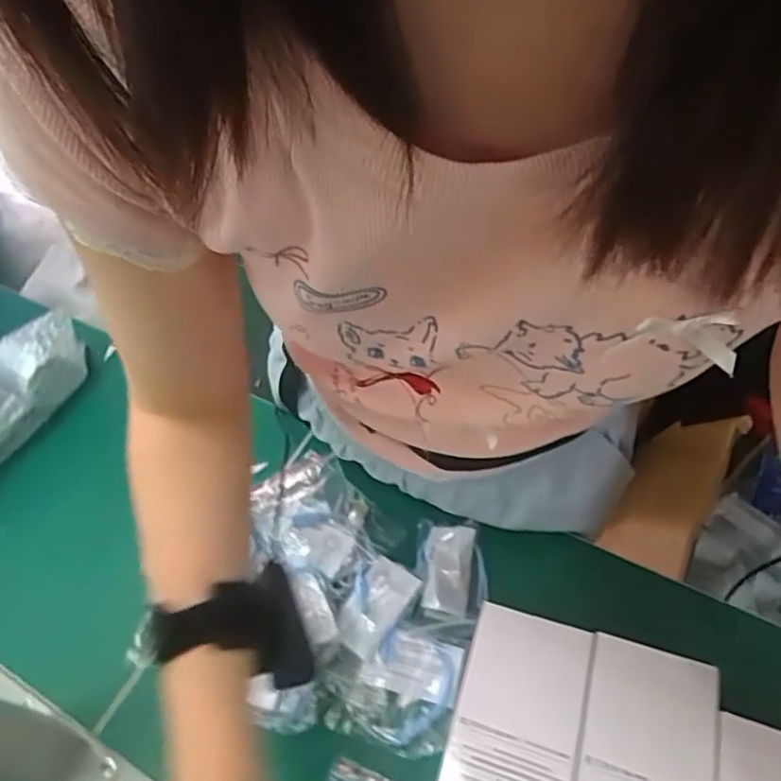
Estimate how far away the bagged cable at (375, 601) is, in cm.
47.3
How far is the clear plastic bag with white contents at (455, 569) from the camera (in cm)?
48.8
